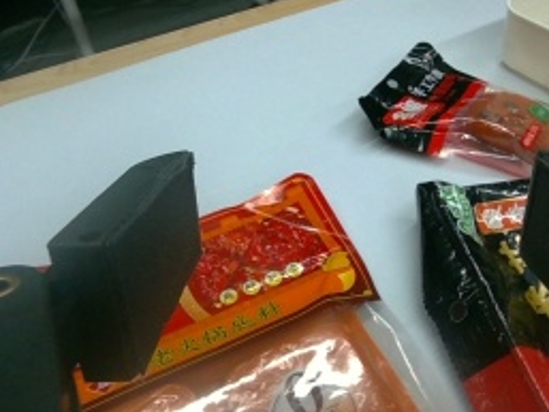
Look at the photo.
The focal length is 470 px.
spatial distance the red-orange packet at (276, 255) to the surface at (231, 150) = 0.103 metres
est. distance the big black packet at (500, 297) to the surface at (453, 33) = 0.317 metres
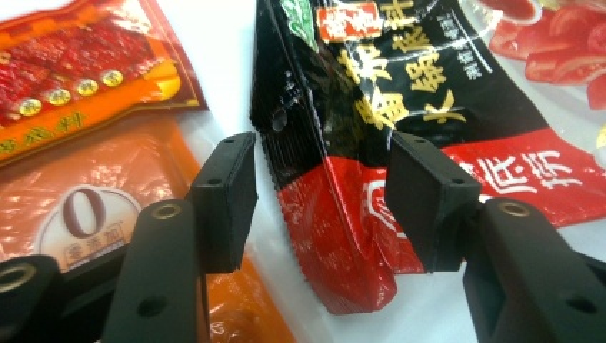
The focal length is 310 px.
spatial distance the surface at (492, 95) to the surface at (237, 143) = 0.115 metres
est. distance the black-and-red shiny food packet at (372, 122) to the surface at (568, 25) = 0.102 metres
